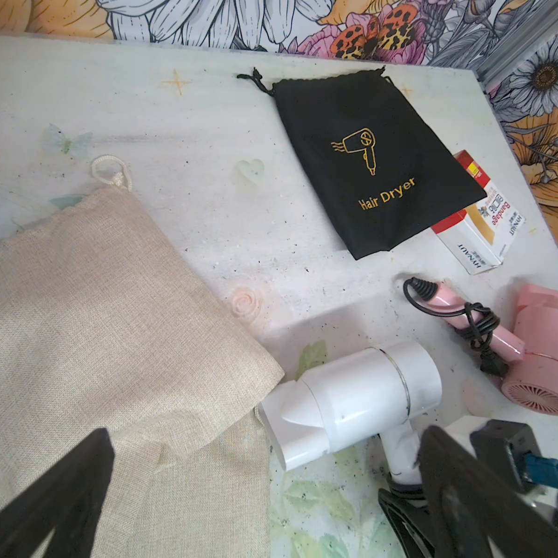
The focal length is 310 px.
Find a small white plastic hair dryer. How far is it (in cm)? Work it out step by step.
Pixel: (355, 395)
Edge pixels: (267, 395), (421, 413)
Apparent size = √((421 - 267)² + (413 - 395)²) = 155 px
Physical size ≈ 14.8 cm
Depth = focal length · physical size / apparent size = 310 · 14.8 / 155 = 29.6 cm
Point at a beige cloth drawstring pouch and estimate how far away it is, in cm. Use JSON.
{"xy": [65, 314], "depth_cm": 27.4}
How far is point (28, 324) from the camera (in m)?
0.263
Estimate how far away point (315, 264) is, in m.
0.371
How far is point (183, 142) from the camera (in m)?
0.363
